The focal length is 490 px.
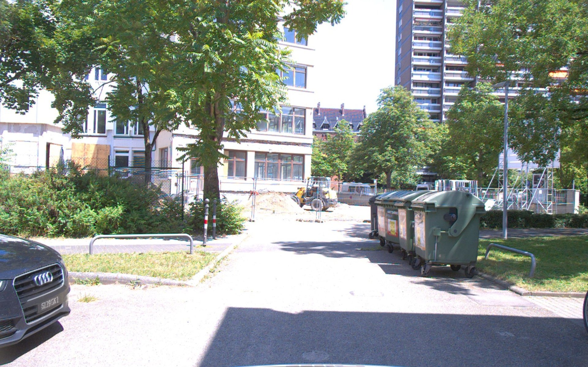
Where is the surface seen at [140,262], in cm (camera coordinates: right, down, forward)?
(-278, 138, 868)

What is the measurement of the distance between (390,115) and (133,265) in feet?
156

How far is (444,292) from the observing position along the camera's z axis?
23.2 feet

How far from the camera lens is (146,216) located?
1375 centimetres

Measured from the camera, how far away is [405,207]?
33.4ft

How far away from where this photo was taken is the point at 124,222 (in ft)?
43.9

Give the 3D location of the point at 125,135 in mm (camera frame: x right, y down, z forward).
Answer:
(-16159, -4054, 46021)

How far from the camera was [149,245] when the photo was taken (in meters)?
11.7

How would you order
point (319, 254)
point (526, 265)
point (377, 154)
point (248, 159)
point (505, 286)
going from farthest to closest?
point (377, 154) > point (248, 159) > point (319, 254) > point (526, 265) > point (505, 286)

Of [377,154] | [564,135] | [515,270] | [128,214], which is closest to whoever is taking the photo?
[515,270]

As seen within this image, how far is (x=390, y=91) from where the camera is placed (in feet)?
182

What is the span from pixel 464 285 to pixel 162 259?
17.4ft

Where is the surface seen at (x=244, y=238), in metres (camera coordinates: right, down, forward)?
(-1.55, 1.59, 14.17)

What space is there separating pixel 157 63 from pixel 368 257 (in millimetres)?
7434

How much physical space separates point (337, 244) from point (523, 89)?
13.5 meters

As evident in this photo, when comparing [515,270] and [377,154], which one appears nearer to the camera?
[515,270]

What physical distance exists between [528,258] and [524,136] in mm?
9449

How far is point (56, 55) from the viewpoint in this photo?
44.2 ft

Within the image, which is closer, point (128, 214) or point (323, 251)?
point (323, 251)

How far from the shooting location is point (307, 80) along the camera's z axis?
153 ft

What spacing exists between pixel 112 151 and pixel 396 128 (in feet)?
98.3

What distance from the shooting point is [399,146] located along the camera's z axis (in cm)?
5518

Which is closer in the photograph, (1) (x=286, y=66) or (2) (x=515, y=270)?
(2) (x=515, y=270)
